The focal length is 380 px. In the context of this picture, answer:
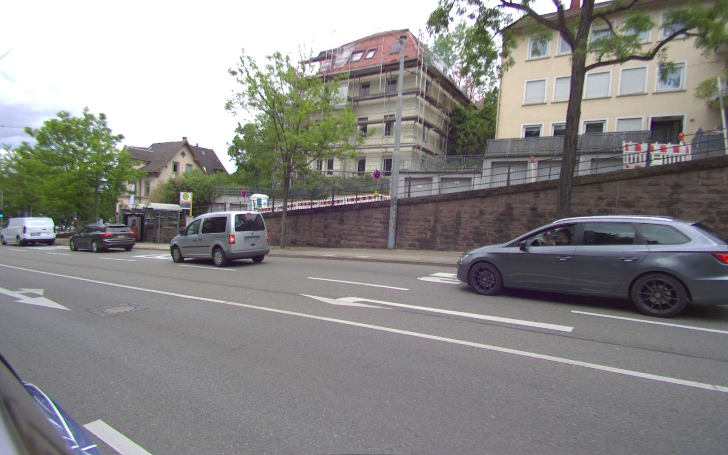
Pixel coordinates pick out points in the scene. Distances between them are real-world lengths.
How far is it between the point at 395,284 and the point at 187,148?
55292 millimetres

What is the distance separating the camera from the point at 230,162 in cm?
4468

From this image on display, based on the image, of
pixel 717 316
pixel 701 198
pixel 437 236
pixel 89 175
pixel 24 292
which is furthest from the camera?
pixel 89 175

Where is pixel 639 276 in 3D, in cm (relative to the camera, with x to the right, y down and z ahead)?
(410, 71, 551)

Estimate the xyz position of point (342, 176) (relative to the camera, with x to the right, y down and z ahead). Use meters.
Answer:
(-1.42, -4.22, 33.30)

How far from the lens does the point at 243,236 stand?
39.5 ft

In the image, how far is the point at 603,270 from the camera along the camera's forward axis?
19.0 feet

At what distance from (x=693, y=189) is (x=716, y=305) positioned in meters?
8.46

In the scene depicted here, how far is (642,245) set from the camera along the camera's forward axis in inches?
215

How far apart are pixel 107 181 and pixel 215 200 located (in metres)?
10.1

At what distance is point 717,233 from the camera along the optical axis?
5083 millimetres

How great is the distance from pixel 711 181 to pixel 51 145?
3811 centimetres

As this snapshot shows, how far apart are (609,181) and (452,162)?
22.7 m

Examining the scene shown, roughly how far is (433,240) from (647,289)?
11.0 meters

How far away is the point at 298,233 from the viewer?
68.0 ft

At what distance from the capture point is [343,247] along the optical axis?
1896 centimetres

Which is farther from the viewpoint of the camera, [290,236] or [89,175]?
[89,175]

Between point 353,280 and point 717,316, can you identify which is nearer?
point 717,316

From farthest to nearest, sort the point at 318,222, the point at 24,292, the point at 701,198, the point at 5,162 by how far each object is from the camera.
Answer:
the point at 5,162
the point at 318,222
the point at 701,198
the point at 24,292

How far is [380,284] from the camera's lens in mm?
8750

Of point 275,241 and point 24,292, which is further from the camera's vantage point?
point 275,241

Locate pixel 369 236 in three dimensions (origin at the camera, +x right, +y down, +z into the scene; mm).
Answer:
(532, 468, 18262)

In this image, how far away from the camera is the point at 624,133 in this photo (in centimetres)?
1994
